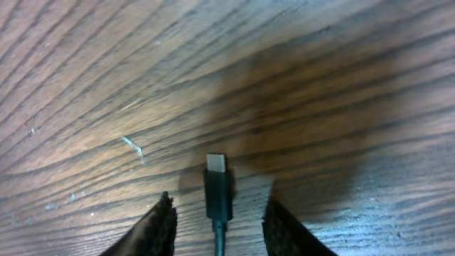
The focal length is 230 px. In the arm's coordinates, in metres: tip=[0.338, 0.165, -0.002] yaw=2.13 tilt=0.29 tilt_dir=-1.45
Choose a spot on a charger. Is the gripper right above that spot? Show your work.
Charger: at (216, 186)
Spot straight below the gripper: (224, 211)
Offset right in the image ≈ -0.004 m
Offset up in the image ≈ 0.011 m
Image right, in the arm's axes = (cos(yaw), sin(yaw)) = (cos(2.13), sin(2.13)) = (-0.531, 0.848)
Image up, in the arm's axes = (-sin(yaw), cos(yaw)) = (-0.848, -0.531)
Move = offset right × image right + offset up × image up = -0.004 × (-0.531, 0.848) + 0.011 × (-0.848, -0.531) = (-0.007, -0.009) m
Target = tip + move = (0.338, 0.165) + (-0.007, -0.009) = (0.331, 0.156) m
Length of the move = √((-0.007)² + (-0.009)²) = 0.011 m
Lined up (within 0.02 m)? 0.011 < 0.02, so yes
